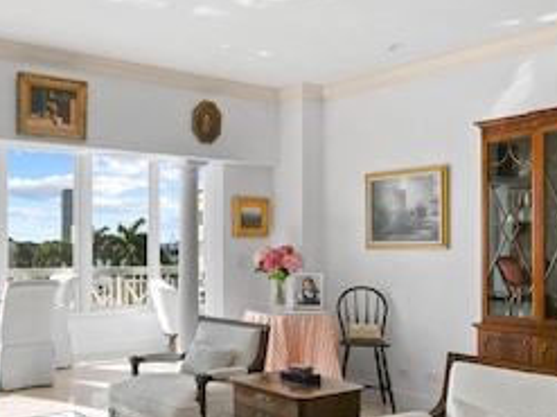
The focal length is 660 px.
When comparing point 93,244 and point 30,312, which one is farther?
point 93,244

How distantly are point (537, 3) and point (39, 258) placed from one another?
5297 mm

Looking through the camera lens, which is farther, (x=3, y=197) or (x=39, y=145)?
(x=3, y=197)

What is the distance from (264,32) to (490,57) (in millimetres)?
1681

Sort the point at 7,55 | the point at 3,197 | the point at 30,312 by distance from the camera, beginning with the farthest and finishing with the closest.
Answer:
the point at 3,197, the point at 30,312, the point at 7,55

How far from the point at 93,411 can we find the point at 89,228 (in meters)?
3.15

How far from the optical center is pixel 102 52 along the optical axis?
482cm

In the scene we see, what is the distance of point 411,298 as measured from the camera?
18.3 ft

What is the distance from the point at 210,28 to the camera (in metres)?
4.41

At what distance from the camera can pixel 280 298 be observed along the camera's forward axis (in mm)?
5560

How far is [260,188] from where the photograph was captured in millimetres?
6318

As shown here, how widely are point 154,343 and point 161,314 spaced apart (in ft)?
2.58

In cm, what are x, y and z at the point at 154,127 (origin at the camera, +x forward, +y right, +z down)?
(536, -102, -66)

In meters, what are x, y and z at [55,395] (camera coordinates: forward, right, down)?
(5.23, -1.87, 1.57)

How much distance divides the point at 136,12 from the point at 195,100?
169 cm

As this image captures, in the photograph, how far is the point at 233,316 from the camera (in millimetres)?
6084

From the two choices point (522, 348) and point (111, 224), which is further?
point (111, 224)

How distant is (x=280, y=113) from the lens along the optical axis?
634 cm

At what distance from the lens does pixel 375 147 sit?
5886 millimetres

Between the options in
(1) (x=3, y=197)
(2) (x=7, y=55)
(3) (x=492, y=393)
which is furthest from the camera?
(1) (x=3, y=197)

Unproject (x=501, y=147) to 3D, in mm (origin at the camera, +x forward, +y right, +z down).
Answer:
(4851, 1381, -378)

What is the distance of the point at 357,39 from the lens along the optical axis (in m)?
4.88

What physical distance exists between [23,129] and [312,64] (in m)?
2.31
